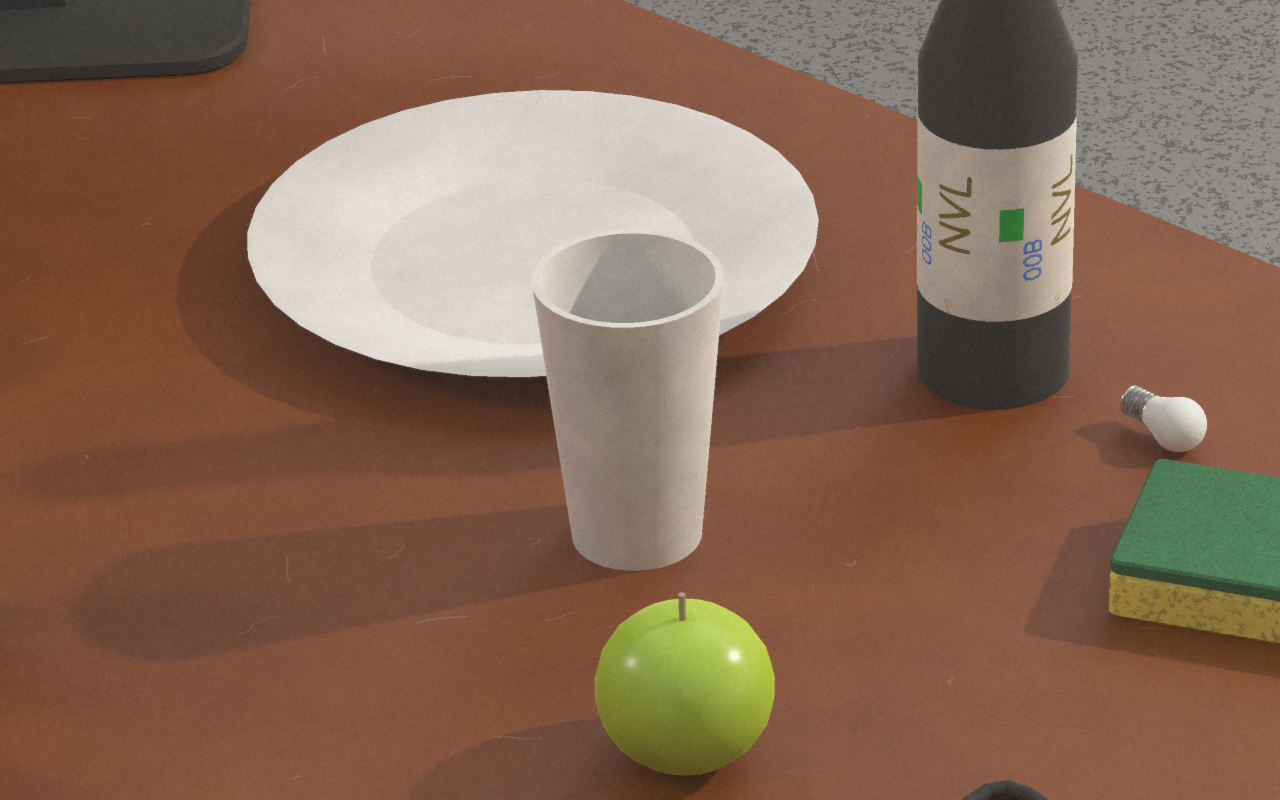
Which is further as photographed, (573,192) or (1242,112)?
(1242,112)

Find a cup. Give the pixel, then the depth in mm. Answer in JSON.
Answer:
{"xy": [631, 388], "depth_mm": 1581}

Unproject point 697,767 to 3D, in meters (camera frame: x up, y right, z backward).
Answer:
(-0.125, 0.020, -1.508)

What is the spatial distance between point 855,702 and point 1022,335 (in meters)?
0.206

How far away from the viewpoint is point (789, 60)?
3530mm

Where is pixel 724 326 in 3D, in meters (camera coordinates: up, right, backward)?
(0.029, 0.033, -1.739)

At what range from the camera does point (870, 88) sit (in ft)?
11.438

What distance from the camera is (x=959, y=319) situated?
170.2 cm

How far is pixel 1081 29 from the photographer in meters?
3.560

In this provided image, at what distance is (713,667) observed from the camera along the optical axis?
58.84 inches

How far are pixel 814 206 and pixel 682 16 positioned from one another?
1798 mm

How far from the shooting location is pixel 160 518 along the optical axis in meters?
1.672

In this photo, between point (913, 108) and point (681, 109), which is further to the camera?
point (913, 108)

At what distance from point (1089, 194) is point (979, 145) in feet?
0.688

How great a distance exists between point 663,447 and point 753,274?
0.199 meters

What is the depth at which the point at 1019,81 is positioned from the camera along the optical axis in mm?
1644

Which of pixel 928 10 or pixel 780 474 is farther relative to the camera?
pixel 928 10

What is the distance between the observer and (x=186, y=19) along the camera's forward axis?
1996 mm
